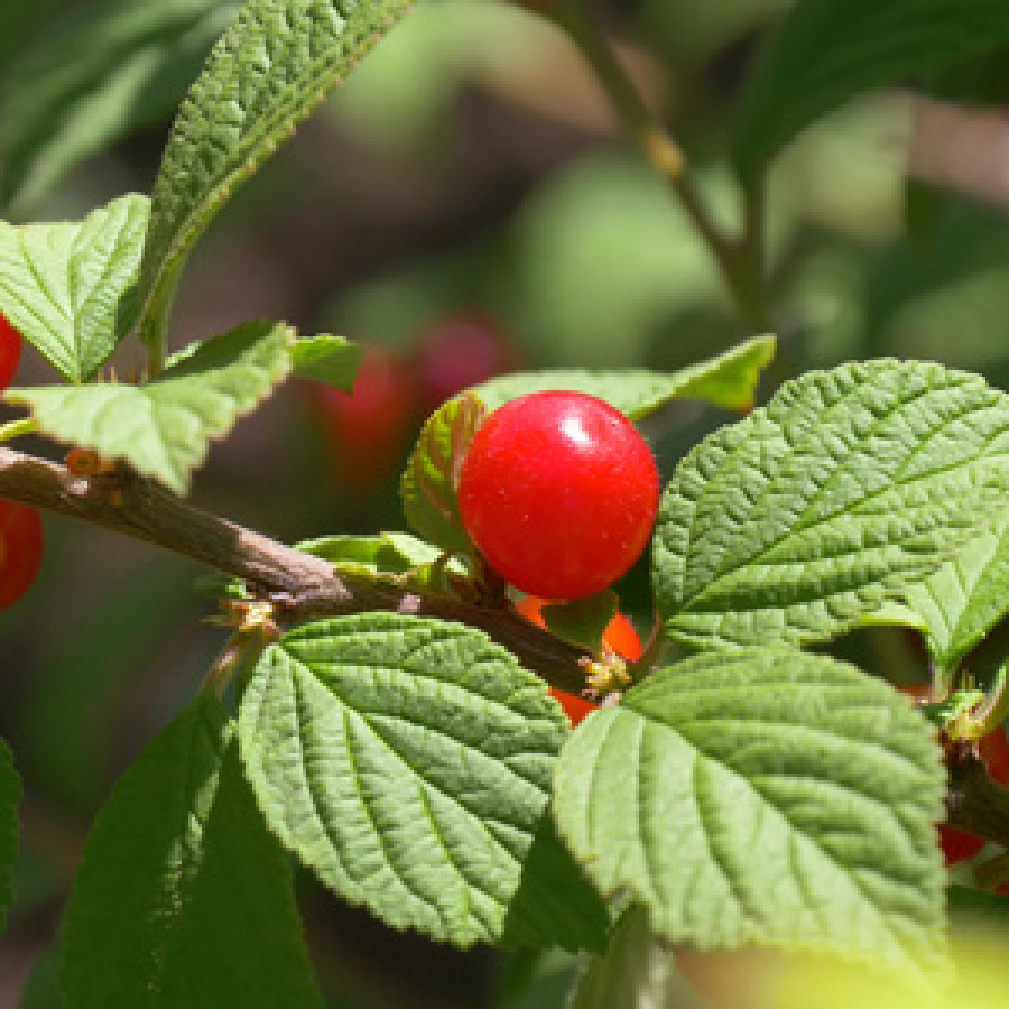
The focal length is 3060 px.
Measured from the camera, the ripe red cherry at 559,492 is 18 cm away.
